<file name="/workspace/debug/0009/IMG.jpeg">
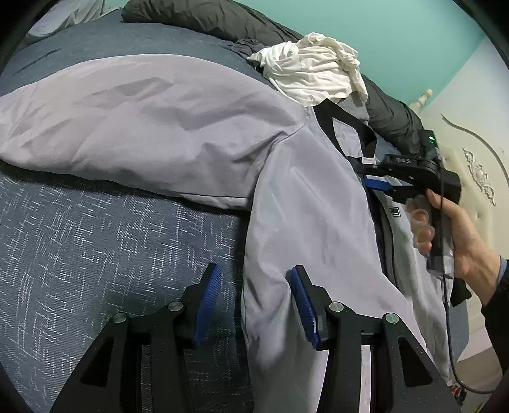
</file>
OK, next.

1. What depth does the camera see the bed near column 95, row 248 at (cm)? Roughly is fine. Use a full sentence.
The image puts the bed near column 95, row 248 at a depth of 8 cm.
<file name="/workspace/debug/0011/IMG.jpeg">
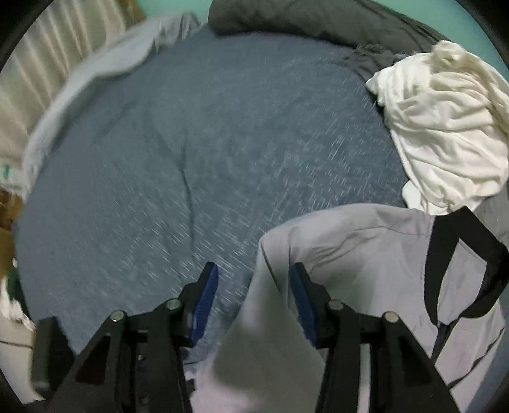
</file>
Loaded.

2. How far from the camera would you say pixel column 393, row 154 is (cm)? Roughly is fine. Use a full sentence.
Pixel column 393, row 154 lies at roughly 22 cm from the camera.
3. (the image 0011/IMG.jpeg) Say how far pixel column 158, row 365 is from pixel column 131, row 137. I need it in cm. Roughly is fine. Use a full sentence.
The 3D distance between pixel column 158, row 365 and pixel column 131, row 137 comes to 40 cm.
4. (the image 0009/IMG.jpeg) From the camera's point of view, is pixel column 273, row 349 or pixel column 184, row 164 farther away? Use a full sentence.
Ranking pixel column 184, row 164 and pixel column 273, row 349 by depth, the farther comes out as pixel column 184, row 164.
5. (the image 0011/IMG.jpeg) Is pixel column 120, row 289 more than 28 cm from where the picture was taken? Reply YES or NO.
NO
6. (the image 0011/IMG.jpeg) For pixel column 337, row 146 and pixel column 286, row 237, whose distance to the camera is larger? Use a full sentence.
Ranking pixel column 337, row 146 and pixel column 286, row 237 by depth, the farther comes out as pixel column 337, row 146.
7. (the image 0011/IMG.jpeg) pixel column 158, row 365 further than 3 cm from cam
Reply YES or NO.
YES
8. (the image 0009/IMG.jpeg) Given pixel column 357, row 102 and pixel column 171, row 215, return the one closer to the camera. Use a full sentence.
Comparing pixel column 357, row 102 and pixel column 171, row 215, the smaller distance from the camera belongs to pixel column 171, row 215.
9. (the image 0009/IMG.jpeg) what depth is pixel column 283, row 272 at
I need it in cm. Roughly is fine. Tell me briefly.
The depth of pixel column 283, row 272 is 12 cm.
